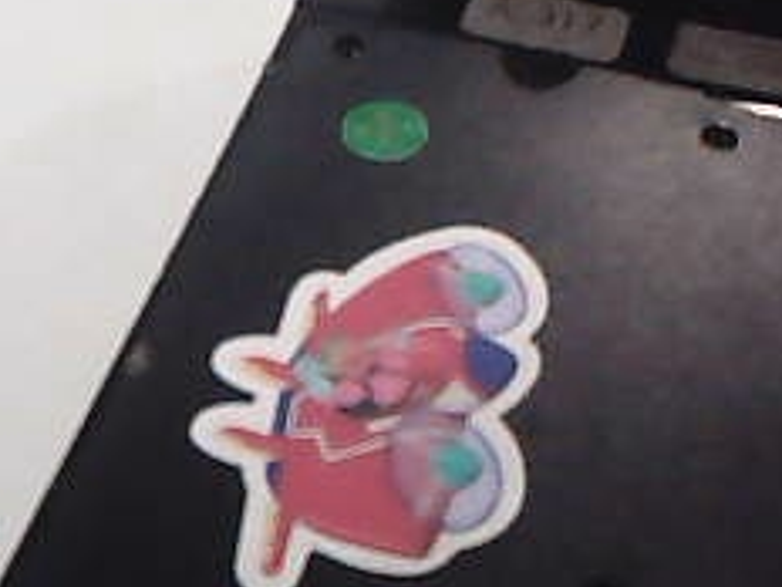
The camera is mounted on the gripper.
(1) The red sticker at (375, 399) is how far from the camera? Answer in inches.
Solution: About 6.2 inches.
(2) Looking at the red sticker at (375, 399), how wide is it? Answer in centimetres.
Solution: About 3.4 centimetres.
